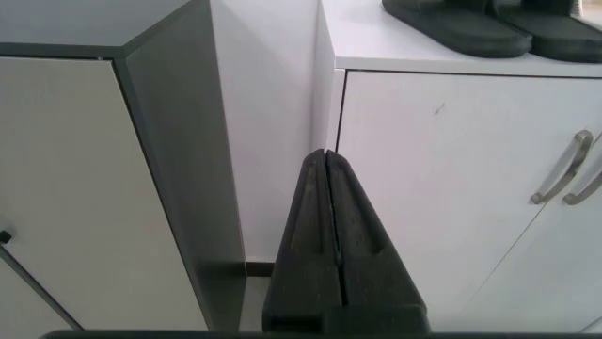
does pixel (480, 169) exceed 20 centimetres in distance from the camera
Yes
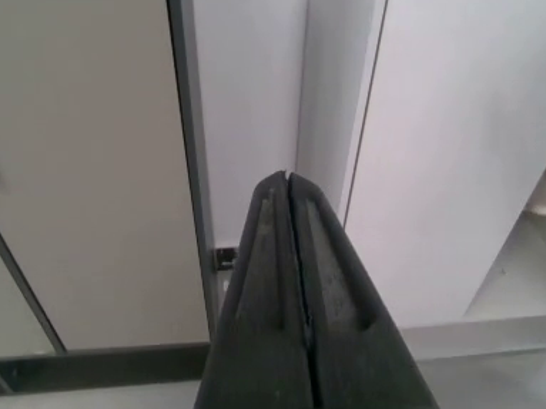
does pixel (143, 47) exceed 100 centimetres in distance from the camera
No
